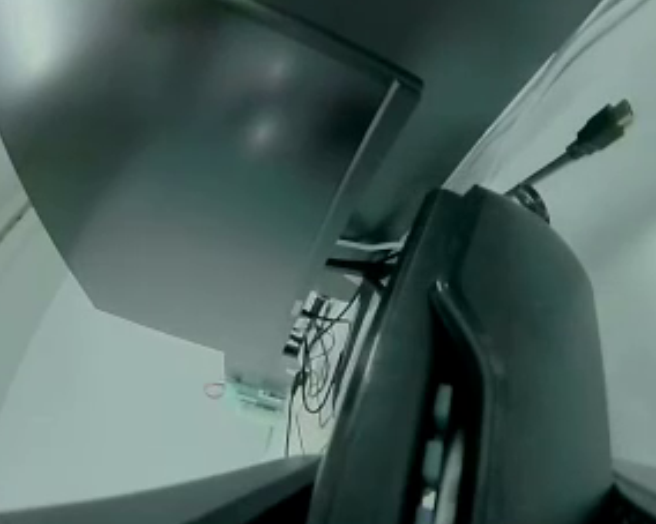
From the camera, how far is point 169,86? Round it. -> 0.23 m.
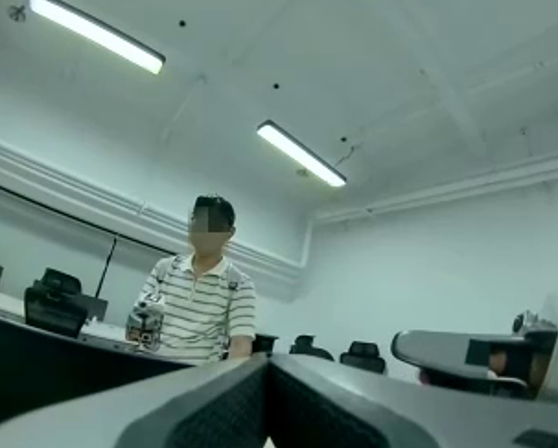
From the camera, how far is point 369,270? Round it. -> 3.56 m.
